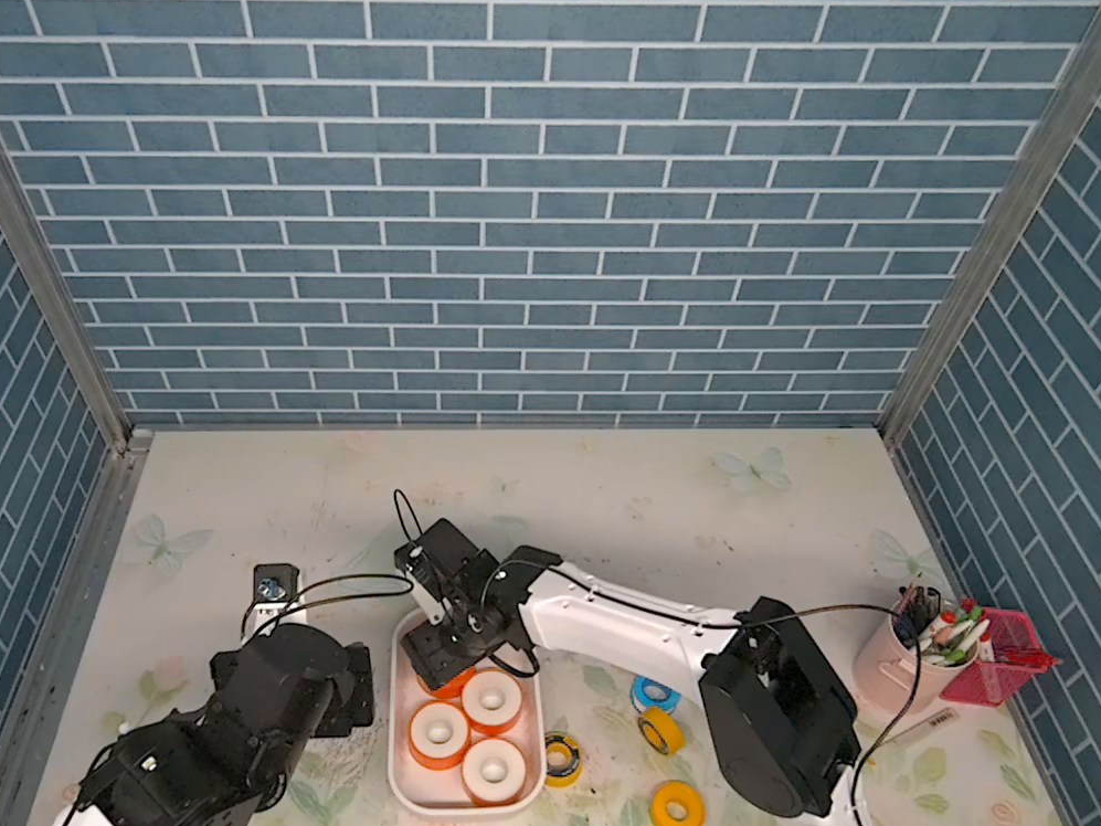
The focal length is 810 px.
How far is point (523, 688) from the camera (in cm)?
94.0
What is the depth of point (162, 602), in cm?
104.7
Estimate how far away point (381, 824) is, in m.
0.865
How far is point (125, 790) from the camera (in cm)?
49.0
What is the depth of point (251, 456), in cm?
122.0
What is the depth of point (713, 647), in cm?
56.2
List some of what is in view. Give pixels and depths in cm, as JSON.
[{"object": "large orange white tape roll", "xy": [438, 732], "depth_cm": 91.9}, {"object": "yellow orange tape roll", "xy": [676, 809], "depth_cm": 87.4}, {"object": "yellow black tape roll", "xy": [562, 753], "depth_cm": 90.8}]
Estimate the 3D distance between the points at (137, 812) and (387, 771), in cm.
38.1
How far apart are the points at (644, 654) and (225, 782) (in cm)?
30.0
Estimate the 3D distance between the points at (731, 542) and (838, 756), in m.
0.544
